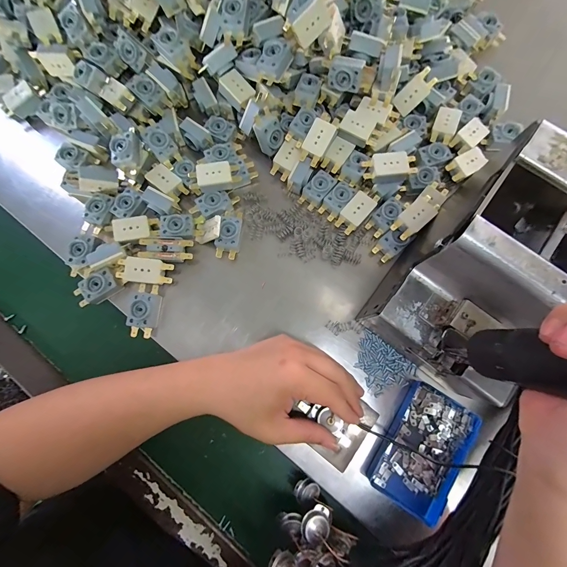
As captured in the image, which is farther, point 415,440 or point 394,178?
point 394,178

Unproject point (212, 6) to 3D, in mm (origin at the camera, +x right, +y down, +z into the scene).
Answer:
(-77, -303, 307)

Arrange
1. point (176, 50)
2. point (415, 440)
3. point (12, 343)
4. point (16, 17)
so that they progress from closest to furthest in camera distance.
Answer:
point (415, 440), point (176, 50), point (16, 17), point (12, 343)

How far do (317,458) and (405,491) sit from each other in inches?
3.55

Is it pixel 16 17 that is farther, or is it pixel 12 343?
pixel 12 343

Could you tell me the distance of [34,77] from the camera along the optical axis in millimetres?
379

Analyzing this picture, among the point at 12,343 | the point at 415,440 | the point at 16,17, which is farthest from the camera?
the point at 12,343

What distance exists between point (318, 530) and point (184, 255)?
1.000ft

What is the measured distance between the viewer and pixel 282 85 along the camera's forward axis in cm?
33.7

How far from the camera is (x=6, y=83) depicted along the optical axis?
0.362 metres

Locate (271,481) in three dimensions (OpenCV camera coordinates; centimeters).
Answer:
(-1.4, 21.6, 30.7)

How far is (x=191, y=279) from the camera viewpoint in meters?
0.337

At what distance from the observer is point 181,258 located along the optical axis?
321mm

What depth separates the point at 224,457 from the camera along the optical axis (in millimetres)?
309

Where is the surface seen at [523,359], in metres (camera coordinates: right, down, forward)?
(0.129, 0.041, 0.151)

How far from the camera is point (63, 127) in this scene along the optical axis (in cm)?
33.7

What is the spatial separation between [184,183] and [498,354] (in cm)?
34.0

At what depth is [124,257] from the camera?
311mm

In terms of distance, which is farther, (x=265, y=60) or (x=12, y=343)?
(x=12, y=343)

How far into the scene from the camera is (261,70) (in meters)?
0.318

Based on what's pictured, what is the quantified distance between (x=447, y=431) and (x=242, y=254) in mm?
290

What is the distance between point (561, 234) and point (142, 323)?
14.71 inches

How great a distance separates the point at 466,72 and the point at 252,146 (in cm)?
29.2
